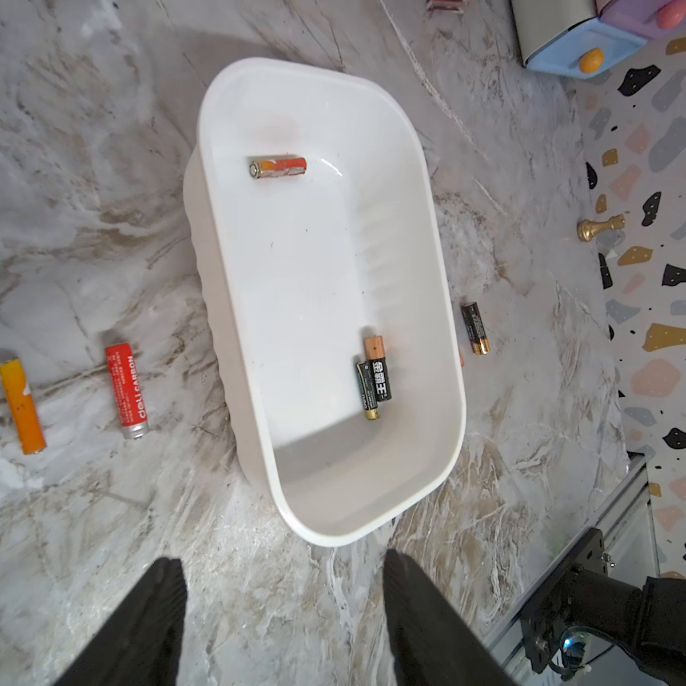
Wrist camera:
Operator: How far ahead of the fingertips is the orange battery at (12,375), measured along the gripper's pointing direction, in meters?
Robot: 0.097 meters
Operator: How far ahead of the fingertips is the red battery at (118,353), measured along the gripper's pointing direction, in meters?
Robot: 0.122 meters
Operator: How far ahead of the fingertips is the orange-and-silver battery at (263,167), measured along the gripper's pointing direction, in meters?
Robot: 0.226 meters
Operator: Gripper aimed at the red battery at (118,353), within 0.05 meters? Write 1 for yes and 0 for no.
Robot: 0
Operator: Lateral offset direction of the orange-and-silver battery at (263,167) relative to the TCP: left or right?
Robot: left
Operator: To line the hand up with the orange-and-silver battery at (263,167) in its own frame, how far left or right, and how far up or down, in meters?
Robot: left 0.015 meters, up 0.077 meters
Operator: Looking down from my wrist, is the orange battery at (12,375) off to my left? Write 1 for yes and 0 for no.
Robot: 1
